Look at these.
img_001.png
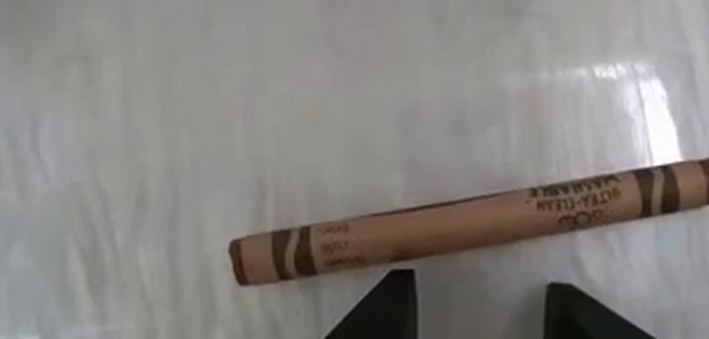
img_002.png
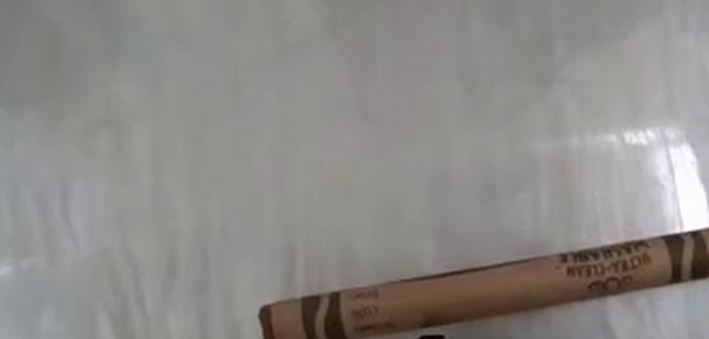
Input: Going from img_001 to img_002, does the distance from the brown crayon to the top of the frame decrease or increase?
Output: increase
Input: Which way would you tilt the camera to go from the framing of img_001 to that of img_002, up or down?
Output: up
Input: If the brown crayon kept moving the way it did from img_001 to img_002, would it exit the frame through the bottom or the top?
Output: the bottom
